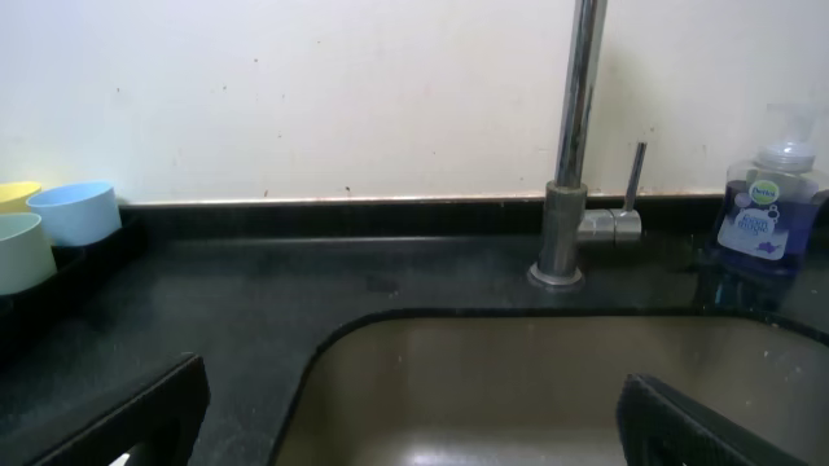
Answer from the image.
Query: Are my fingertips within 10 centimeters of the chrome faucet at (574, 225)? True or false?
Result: False.
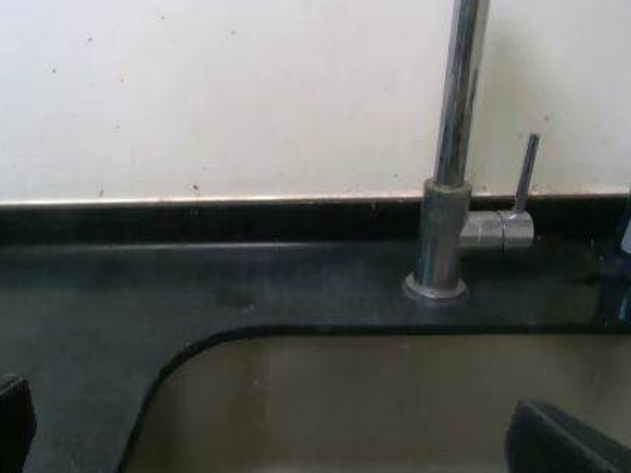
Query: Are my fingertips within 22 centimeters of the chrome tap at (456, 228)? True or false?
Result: False.
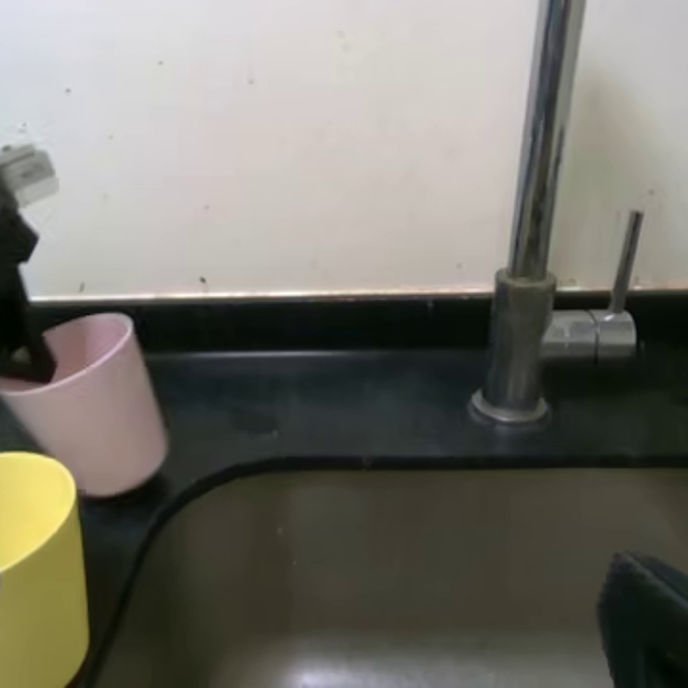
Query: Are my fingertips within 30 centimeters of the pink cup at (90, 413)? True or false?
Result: True.
